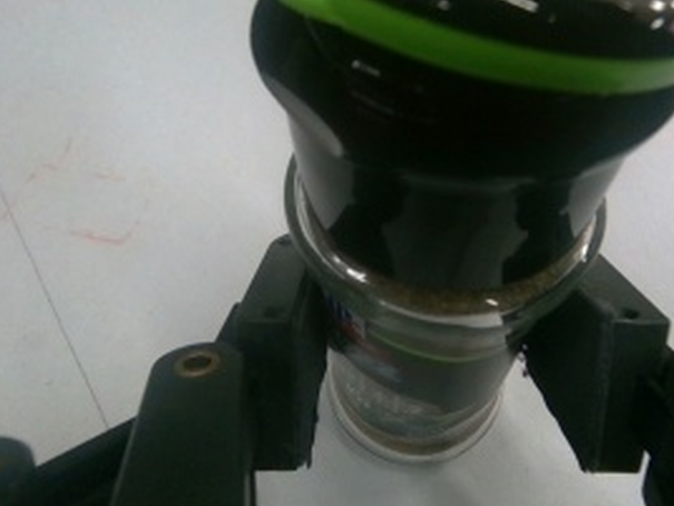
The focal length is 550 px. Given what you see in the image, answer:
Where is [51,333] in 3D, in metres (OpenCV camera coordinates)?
(-0.076, 0.021, 0.152)

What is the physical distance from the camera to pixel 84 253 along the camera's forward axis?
16.5 cm

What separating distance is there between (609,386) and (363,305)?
1.41 inches

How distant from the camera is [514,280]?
0.061 m

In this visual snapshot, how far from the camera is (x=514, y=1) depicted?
0.040 metres

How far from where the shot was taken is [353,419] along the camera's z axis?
0.389 feet

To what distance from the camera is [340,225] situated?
0.193 feet

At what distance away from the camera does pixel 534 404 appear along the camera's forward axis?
0.132 m

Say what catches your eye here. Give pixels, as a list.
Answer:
- glass spice grinder [458,101]

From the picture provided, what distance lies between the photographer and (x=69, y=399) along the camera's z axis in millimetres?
141

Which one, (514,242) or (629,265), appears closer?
(514,242)

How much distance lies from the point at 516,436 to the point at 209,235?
0.101m

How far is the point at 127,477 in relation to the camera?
5.3 cm

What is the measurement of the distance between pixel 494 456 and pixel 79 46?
210 mm

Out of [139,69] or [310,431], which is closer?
[310,431]

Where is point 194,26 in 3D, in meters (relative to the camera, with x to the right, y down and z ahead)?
(-0.057, -0.091, 0.223)

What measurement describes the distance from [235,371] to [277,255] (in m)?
0.026

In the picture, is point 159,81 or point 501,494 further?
point 159,81
